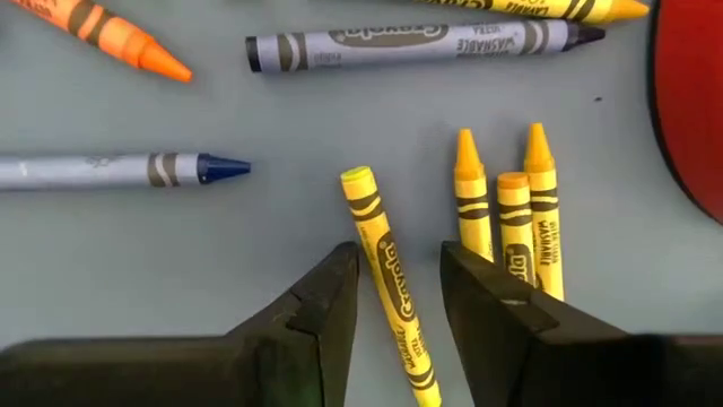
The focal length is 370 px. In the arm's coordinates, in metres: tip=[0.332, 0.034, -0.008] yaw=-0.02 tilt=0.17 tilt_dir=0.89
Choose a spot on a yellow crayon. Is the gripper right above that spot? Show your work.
Yellow crayon: pixel (388, 269)
Spot straight below the gripper: (397, 264)
Gap right in the image ≈ -0.004 m
Gap up in the image ≈ 0.001 m
Image right, in the arm's axes = (cos(yaw), sin(yaw)) = (cos(-0.02), sin(-0.02)) = (1.000, -0.020)
Image up, in the arm's axes = (-sin(yaw), cos(yaw)) = (0.020, 1.000)
Move = gap right * image right + gap up * image up = -0.004 * (1.000, -0.020) + 0.001 * (0.020, 1.000) = (-0.004, 0.001) m
Target = tip + move = (0.332, 0.034) + (-0.004, 0.001) = (0.328, 0.035) m
Distance to move = sqrt((-0.004)^2 + 0.001^2) = 0.004 m
Lined up (within 0.02 m)? 0.004 < 0.02, so yes
